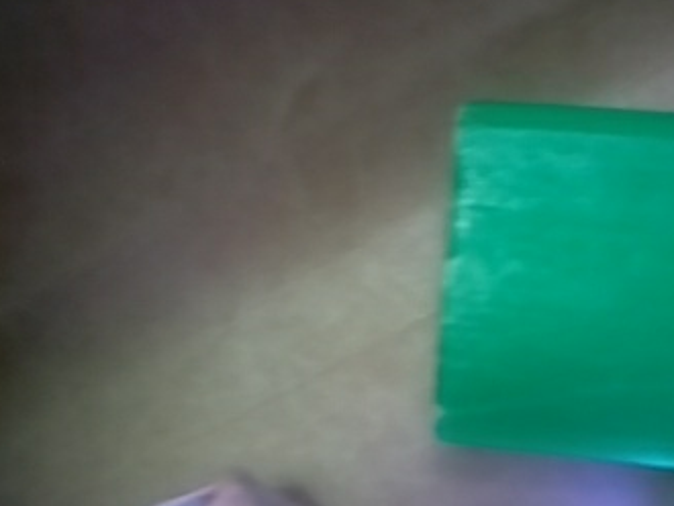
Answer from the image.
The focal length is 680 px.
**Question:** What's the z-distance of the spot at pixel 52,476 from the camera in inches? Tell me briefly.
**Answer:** 3.0 in.

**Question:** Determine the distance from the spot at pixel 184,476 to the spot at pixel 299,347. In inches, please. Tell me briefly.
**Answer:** About 0.8 in apart.

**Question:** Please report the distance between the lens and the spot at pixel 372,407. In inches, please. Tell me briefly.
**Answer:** 2.8 in or so.

